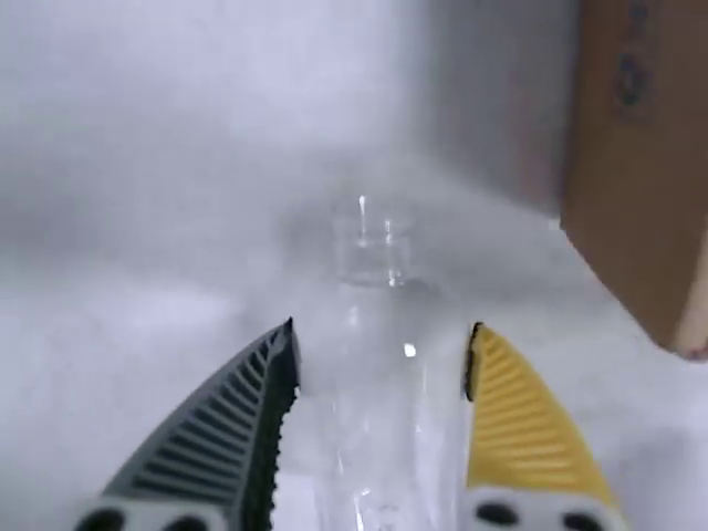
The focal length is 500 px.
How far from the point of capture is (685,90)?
7.1 centimetres

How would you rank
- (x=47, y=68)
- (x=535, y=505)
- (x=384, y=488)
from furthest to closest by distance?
(x=384, y=488), (x=47, y=68), (x=535, y=505)

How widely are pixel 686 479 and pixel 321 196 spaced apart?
16.1 cm

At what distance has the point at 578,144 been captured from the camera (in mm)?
112

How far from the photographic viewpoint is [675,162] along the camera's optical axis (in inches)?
2.94

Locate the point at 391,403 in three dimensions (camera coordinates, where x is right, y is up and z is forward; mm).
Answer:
(10, -39, 144)

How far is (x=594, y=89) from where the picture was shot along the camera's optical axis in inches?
3.97

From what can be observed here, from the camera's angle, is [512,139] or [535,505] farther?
[512,139]

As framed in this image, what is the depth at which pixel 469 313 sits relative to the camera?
13.8 cm

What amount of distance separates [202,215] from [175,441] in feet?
0.19

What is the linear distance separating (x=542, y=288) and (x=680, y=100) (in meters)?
0.07

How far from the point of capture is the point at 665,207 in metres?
0.08

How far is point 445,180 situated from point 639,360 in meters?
0.08

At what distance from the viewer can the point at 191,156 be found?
12.0 centimetres

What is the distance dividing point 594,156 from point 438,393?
75 mm

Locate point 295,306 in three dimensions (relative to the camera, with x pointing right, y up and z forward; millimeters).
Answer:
(-16, -11, 136)

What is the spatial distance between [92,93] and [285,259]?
59mm

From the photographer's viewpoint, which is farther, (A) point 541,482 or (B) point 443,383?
(B) point 443,383

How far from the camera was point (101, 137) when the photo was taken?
0.388ft

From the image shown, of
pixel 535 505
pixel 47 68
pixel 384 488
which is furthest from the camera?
pixel 384 488

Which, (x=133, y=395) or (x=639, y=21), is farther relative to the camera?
(x=133, y=395)

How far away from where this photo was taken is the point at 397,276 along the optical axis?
0.419 ft

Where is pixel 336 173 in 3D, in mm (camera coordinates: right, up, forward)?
(-5, 23, 123)
